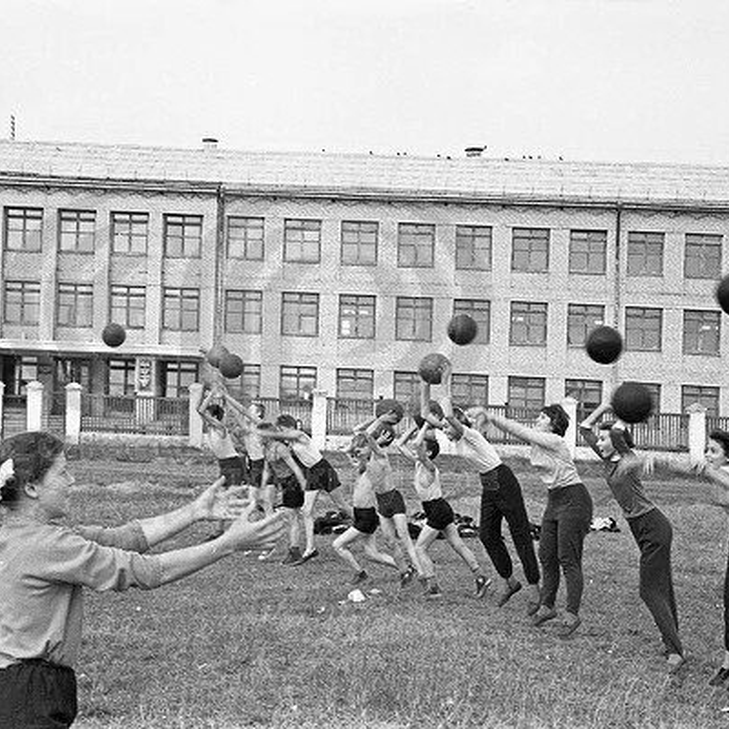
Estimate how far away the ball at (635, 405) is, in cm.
892.2
